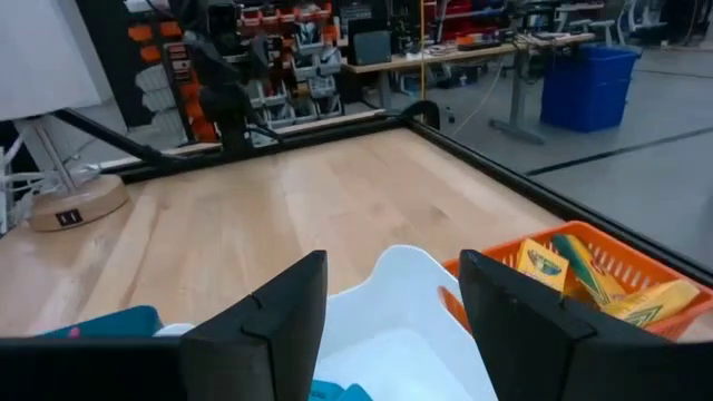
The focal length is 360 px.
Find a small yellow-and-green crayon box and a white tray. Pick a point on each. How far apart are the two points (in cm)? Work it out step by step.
Small yellow-and-green crayon box: pixel (540, 263), depth: about 27.2 cm
White tray: pixel (397, 346), depth: about 28.8 cm
Offset across the image: about 12.8 cm
Depth offset = 28.8 - 27.2 = 1.6 cm
Straight-line distance = sqrt(offset across the image^2 + depth offset^2) = sqrt(12.8^2 + 1.6^2) = 12.9 cm
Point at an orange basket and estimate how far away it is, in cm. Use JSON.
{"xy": [637, 271], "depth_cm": 27.3}
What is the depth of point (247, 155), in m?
0.73
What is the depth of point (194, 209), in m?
0.55
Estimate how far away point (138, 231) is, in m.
0.51
